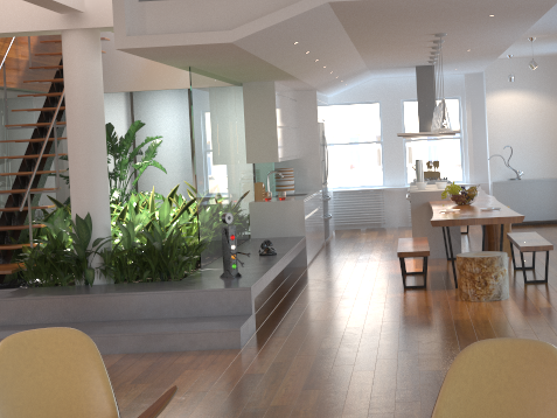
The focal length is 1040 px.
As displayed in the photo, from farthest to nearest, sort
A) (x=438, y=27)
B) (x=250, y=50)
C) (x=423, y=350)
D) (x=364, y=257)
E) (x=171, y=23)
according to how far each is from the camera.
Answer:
(x=364, y=257) → (x=438, y=27) → (x=250, y=50) → (x=171, y=23) → (x=423, y=350)

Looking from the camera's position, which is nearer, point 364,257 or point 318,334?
point 318,334

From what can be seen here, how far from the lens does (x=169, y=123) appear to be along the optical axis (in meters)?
13.4

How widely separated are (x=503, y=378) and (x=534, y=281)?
21.7ft

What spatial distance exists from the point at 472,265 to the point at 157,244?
9.07ft

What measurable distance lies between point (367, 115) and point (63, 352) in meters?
13.4

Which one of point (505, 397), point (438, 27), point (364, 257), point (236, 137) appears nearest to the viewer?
point (505, 397)

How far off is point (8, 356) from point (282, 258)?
231 inches

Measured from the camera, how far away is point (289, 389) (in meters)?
6.37

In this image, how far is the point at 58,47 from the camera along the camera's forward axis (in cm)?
1314

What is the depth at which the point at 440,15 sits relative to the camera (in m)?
8.74

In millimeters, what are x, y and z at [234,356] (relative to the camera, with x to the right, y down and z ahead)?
(-309, 1047, 7480)

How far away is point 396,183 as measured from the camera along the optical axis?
1749cm

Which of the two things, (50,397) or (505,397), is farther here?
(50,397)

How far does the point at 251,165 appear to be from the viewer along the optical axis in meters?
13.1

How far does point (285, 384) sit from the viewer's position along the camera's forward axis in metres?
6.50

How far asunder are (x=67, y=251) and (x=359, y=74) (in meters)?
7.16

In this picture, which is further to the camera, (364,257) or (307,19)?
(364,257)

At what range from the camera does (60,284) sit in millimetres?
9522

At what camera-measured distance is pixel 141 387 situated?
6720 millimetres

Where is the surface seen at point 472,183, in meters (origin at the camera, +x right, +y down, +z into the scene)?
(3.24, -0.42, 17.13)

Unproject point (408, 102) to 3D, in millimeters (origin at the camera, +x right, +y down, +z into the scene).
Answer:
(2211, -1823, 17501)

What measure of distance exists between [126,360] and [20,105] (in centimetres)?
539
